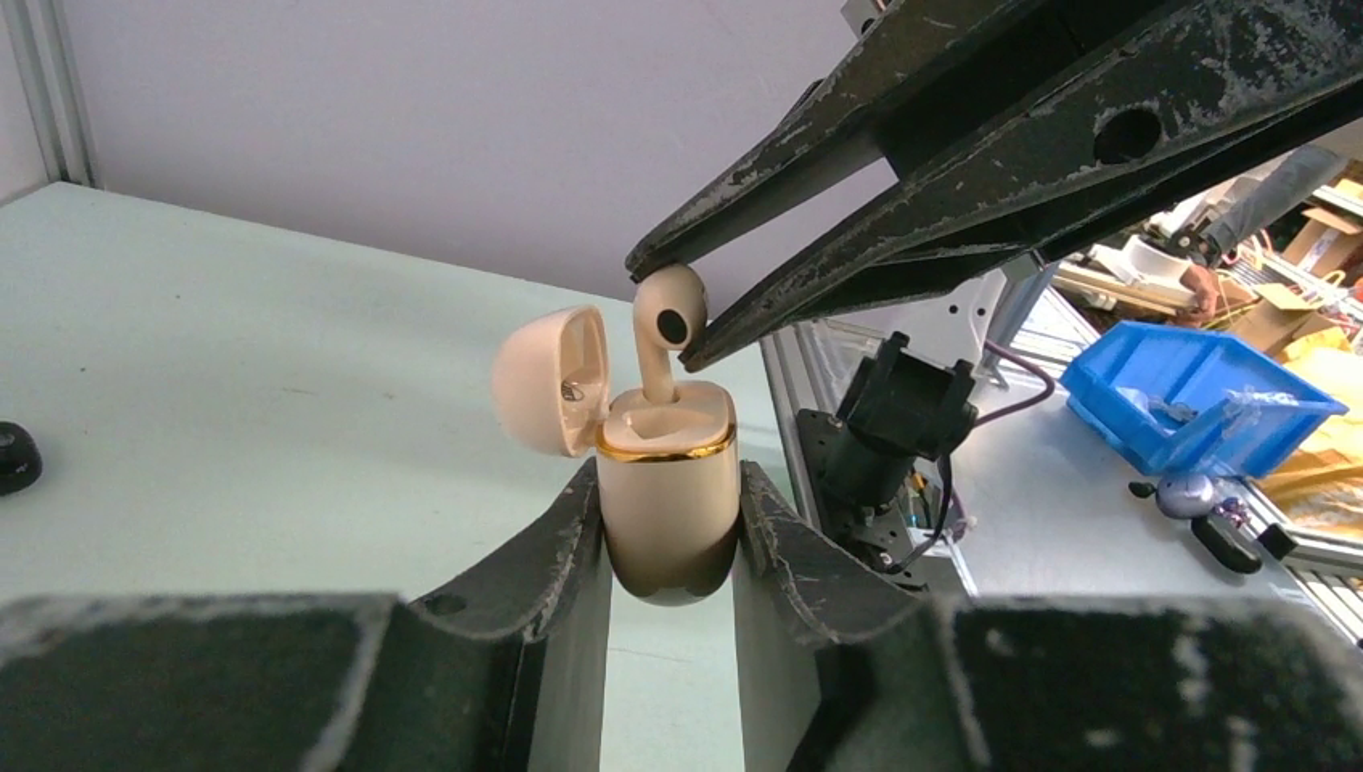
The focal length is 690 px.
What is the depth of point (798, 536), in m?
0.10
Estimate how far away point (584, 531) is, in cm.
10.2
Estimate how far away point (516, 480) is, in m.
0.50
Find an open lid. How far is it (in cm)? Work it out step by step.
Location: (548, 378)
Endpoints: (551, 314), (551, 454)
Size in pixels = 454 - 314 = 140 px
True size ≈ 2.2 cm
Depth = focal length * true size / size in pixels = 690 * 2.2 / 140 = 10.8 cm
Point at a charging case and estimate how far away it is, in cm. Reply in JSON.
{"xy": [667, 539], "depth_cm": 10.3}
